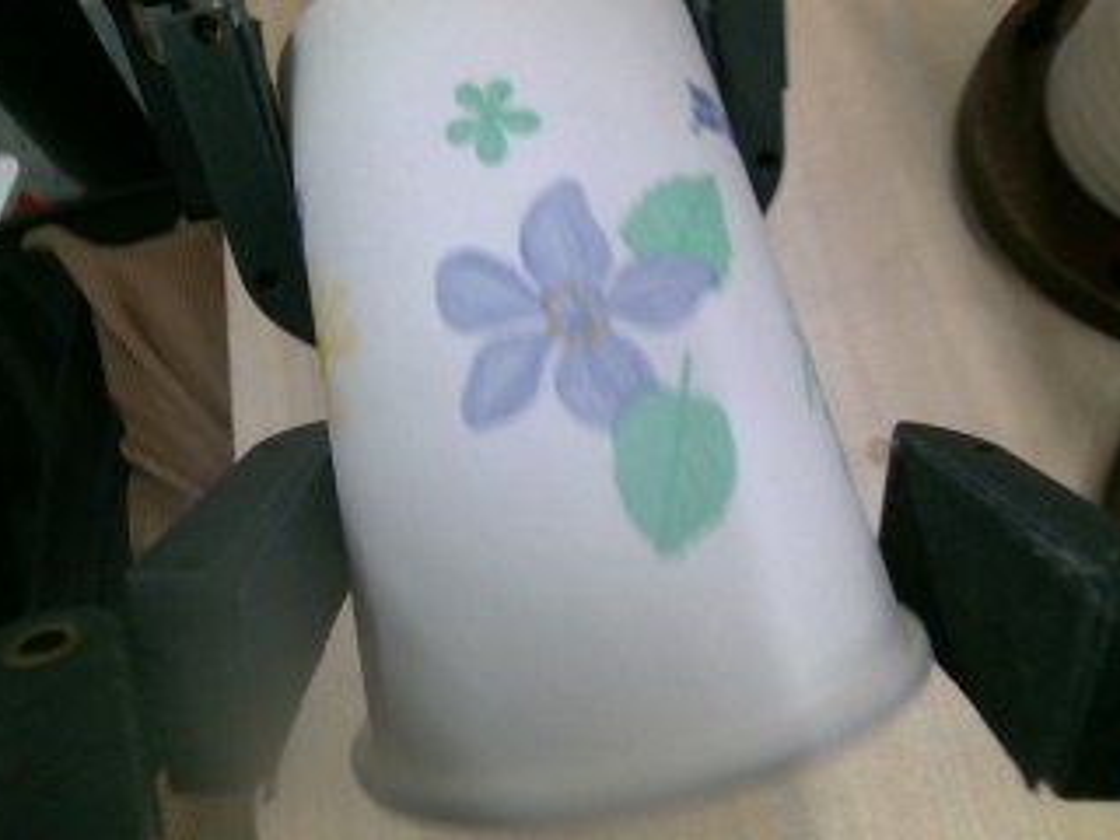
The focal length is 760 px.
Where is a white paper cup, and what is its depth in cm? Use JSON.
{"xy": [638, 635], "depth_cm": 6.9}
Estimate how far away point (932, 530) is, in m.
0.080
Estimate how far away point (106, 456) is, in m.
0.259
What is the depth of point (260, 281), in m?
0.093
